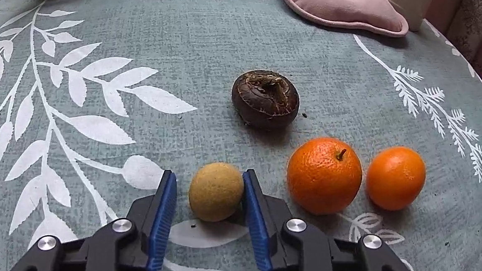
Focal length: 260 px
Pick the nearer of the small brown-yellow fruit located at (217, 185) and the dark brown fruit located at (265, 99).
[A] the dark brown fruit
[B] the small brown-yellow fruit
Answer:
[B]
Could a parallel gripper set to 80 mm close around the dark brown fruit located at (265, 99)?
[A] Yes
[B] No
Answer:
[A]
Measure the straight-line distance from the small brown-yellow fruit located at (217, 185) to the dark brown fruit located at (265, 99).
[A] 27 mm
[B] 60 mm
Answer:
[B]
